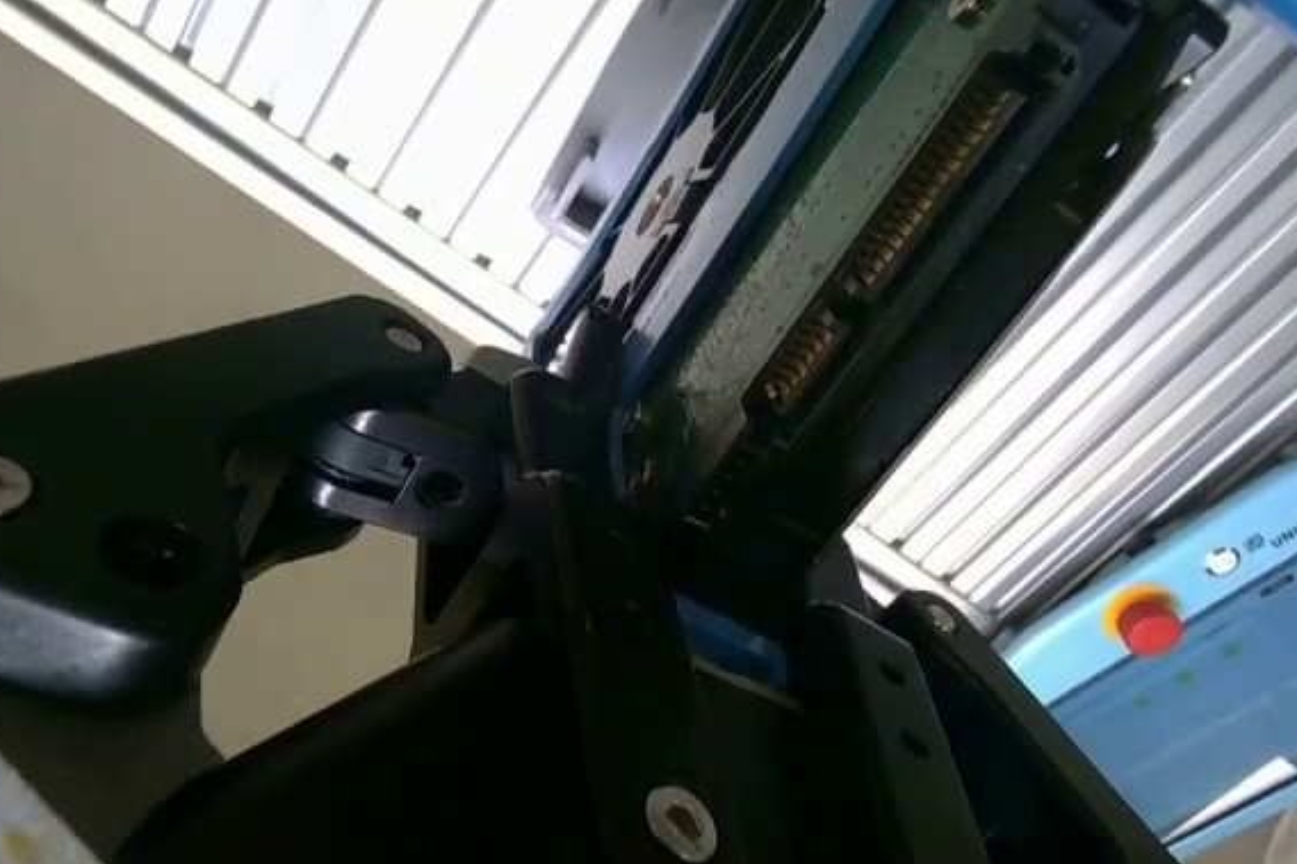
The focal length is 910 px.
Estimate the red stop button's real width, not how big it looks in the image.
(A) 116 mm (B) 47 mm (C) 30 mm (D) 74 mm
C
Depth estimate for the red stop button, please.
(A) 890 mm (B) 458 mm (C) 1730 mm (D) 3363 mm
B
